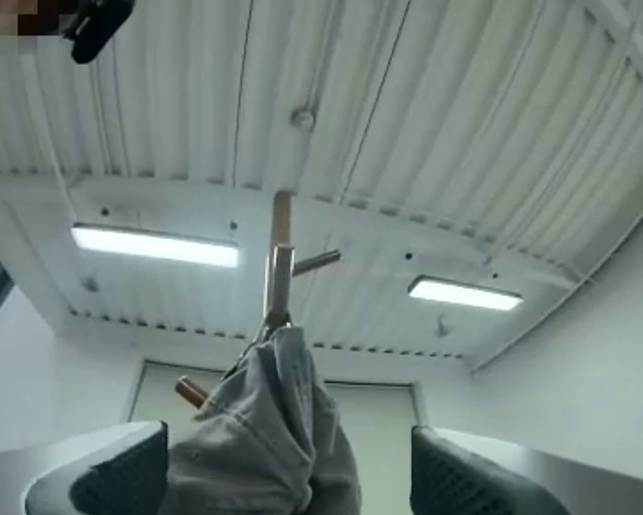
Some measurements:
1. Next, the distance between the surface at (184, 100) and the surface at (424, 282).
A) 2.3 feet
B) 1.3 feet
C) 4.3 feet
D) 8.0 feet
D
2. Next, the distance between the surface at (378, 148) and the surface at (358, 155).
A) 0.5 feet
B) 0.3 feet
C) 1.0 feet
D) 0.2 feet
A
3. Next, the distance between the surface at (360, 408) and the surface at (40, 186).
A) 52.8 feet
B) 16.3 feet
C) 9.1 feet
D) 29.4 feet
B
